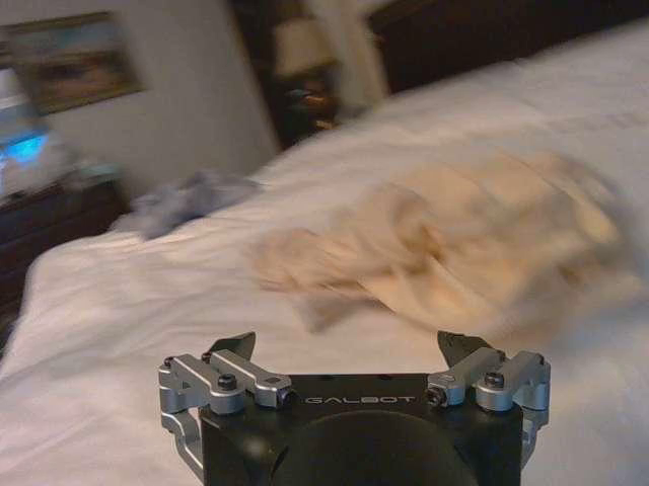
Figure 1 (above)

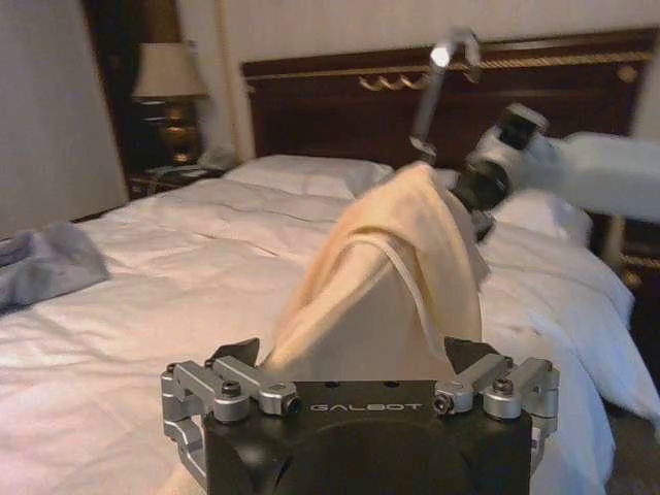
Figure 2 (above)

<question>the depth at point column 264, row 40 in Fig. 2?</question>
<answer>About 230 cm</answer>
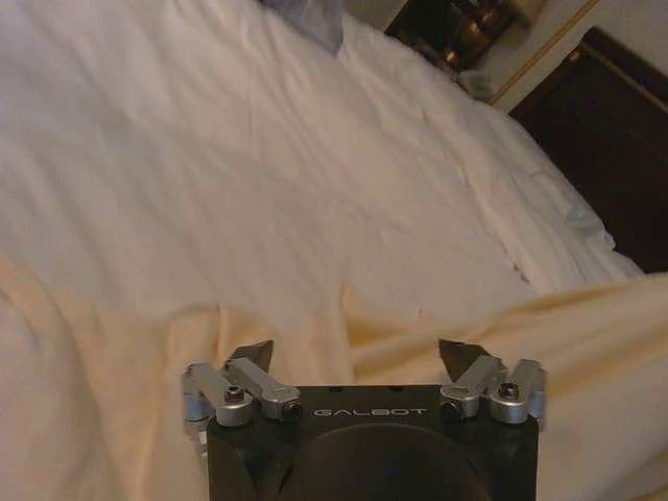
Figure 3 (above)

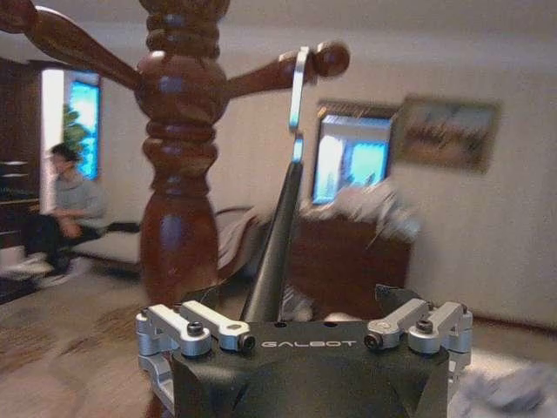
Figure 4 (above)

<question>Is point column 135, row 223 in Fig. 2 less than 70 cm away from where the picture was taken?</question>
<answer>Nope</answer>
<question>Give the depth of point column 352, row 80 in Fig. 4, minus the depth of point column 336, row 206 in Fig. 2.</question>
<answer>179 cm</answer>
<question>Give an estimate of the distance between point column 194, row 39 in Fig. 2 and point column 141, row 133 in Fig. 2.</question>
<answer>About 121 cm</answer>
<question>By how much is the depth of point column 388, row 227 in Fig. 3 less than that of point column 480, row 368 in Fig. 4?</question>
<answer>61 cm</answer>
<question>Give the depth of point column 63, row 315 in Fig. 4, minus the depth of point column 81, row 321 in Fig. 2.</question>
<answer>161 cm</answer>
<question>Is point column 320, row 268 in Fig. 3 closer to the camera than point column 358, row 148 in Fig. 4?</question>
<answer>Yep</answer>
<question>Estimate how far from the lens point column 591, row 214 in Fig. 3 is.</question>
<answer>About 166 cm</answer>
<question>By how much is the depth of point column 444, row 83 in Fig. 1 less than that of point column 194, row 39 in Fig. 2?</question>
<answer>47 cm</answer>
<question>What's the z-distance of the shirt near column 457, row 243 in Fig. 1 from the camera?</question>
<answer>About 36 cm</answer>
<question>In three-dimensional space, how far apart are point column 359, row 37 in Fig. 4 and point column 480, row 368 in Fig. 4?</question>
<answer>About 290 cm</answer>
